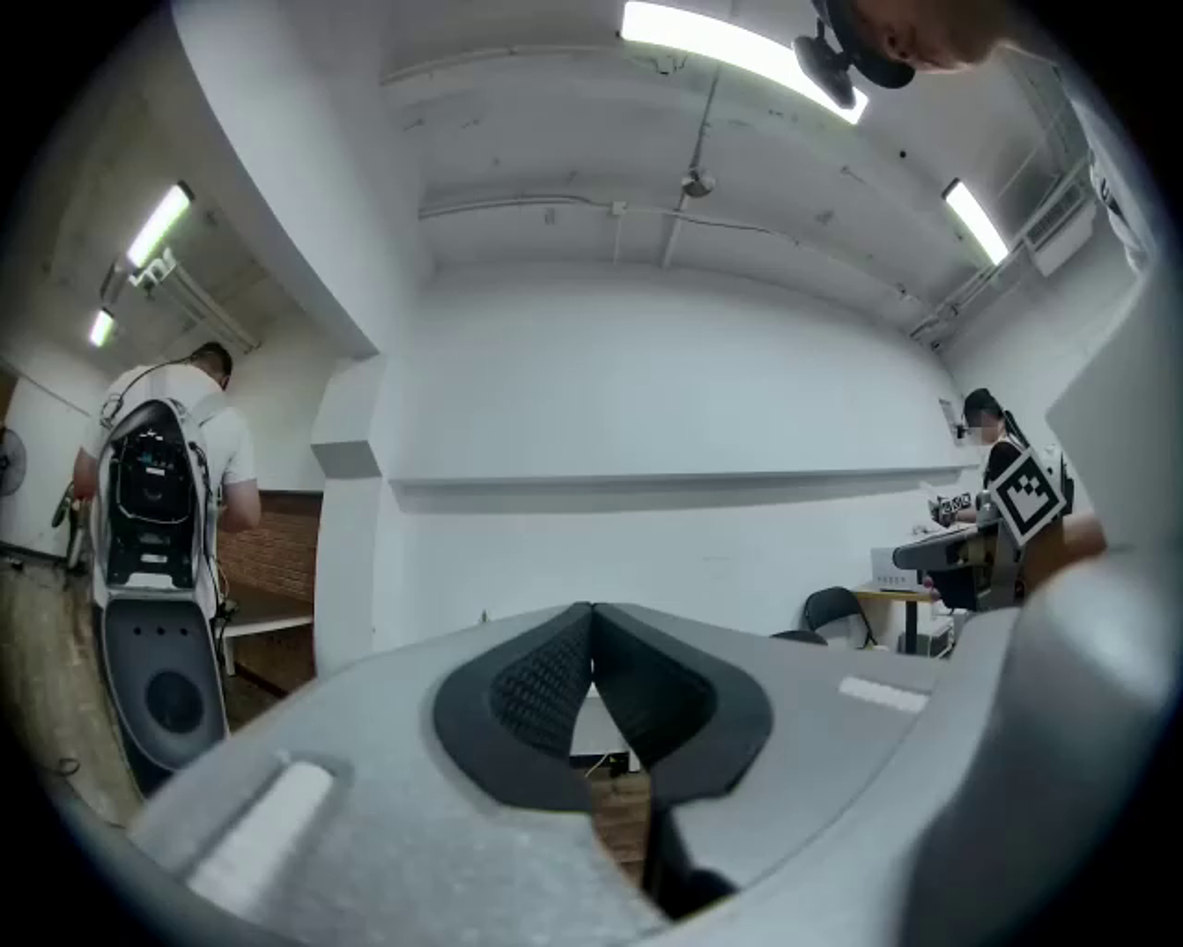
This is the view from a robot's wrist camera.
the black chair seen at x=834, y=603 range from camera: 125.6 centimetres
